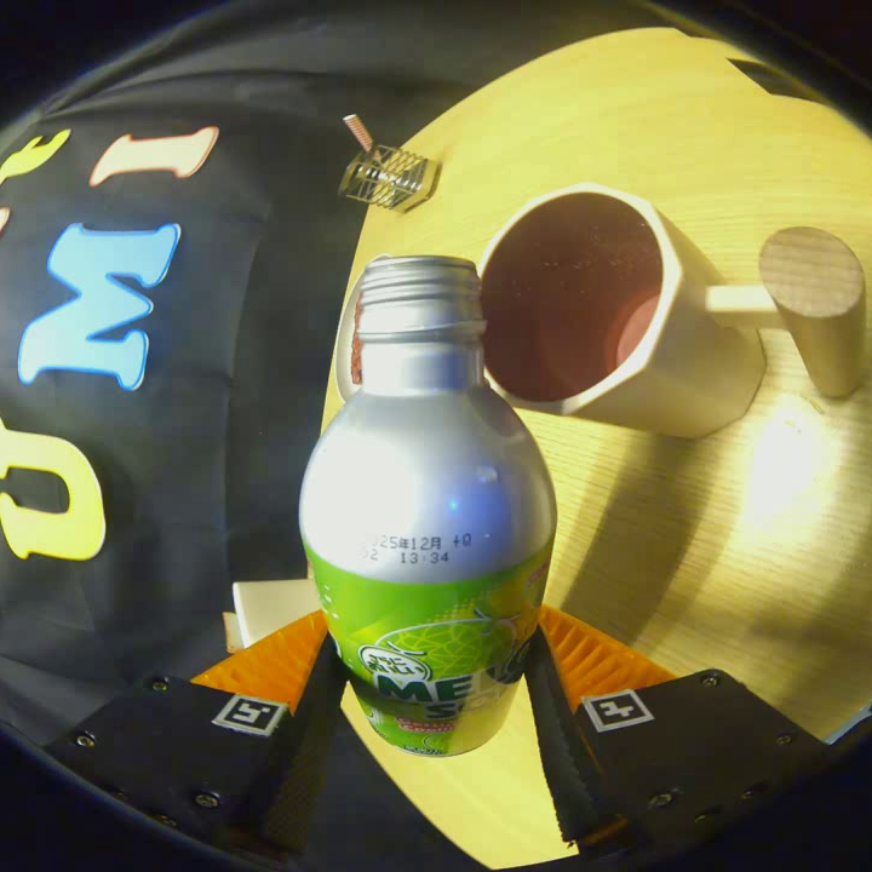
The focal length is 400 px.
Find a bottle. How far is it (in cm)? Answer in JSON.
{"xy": [426, 488], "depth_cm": 7.7}
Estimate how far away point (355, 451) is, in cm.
8.2
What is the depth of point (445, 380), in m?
0.08
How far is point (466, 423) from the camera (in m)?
0.08
